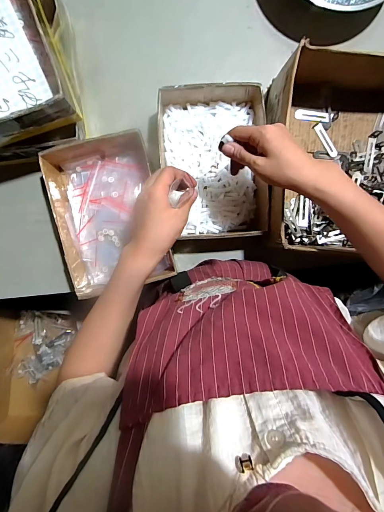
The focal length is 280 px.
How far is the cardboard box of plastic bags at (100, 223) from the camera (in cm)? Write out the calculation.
Edges: (57, 145), (97, 296)
Actual span ≈ 27.6 cm
Apparent span = sqrt((97 - 57)^2 + (296 - 145)^2) = 156 px
Depth = focal length * actual span / apparent span = 280 * 27.6 / 156 = 49.5 cm
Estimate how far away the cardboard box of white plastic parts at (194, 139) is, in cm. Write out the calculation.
Edges: (213, 83), (213, 237)
Actual span ≈ 27.4 cm
Apparent span = 237 - 83 = 154 px
Depth = focal length * actual span / apparent span = 280 * 27.4 / 154 = 49.8 cm
